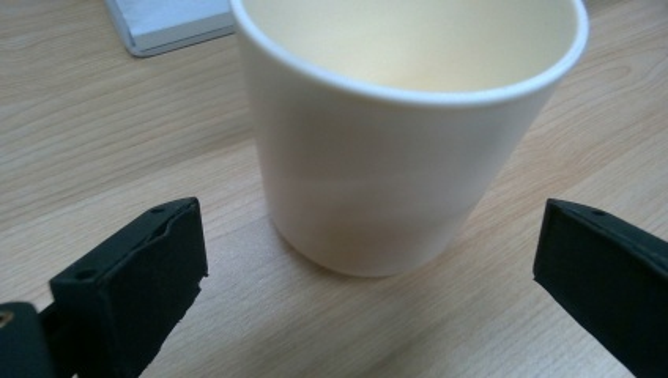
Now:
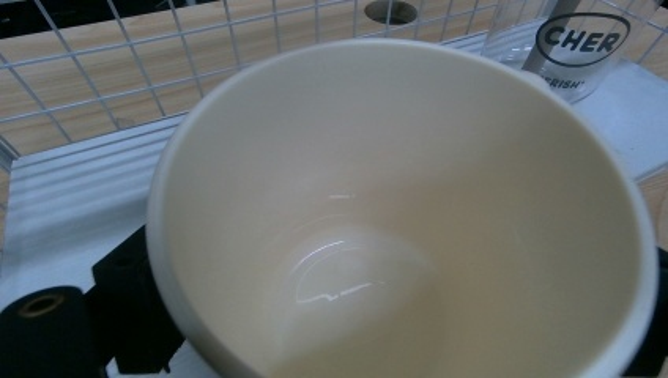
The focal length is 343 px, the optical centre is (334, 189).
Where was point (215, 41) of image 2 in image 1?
out of view
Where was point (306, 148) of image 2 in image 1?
out of view
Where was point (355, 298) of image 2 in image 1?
out of view
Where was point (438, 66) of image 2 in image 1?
out of view
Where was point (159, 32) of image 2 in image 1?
out of view
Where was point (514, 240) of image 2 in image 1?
out of view
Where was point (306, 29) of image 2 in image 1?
out of view
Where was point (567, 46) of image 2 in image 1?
out of view
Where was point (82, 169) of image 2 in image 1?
out of view
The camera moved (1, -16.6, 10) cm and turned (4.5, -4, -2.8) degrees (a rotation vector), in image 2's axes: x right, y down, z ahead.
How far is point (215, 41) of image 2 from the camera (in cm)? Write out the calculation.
Same point in image 1: out of view, so can't triangulate
Depth ~ 27.6 cm
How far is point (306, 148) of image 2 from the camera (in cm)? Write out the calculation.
Same point in image 1: out of view, so can't triangulate
Depth ~ 10.5 cm
